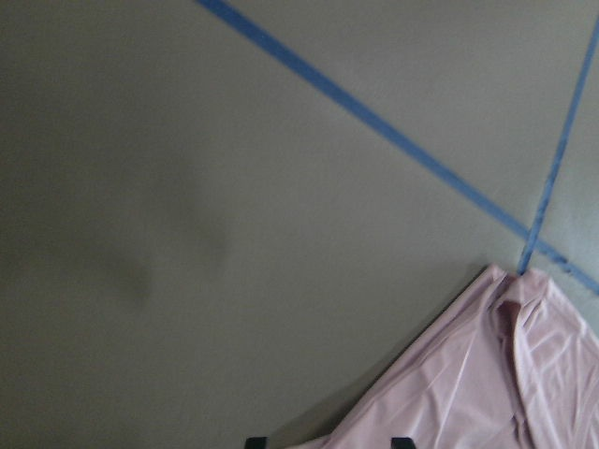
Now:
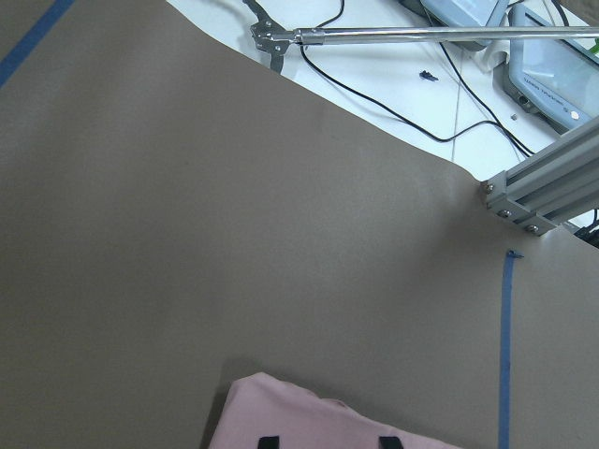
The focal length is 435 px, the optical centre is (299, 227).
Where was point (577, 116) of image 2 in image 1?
out of view
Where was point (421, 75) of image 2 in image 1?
out of view
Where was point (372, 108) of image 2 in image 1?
out of view
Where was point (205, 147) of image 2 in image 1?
out of view
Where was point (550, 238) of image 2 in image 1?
out of view
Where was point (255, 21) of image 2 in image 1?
out of view
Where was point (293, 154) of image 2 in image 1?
out of view
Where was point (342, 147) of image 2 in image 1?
out of view
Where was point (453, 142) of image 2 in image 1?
out of view
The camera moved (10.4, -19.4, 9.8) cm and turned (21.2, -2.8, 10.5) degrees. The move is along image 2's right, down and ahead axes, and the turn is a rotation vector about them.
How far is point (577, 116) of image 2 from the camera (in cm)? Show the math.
Same point in image 1: out of view, so can't triangulate
Depth by eye ≈ 69.6 cm
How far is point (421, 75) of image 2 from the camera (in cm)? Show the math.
Same point in image 1: out of view, so can't triangulate
Depth by eye ≈ 61.9 cm
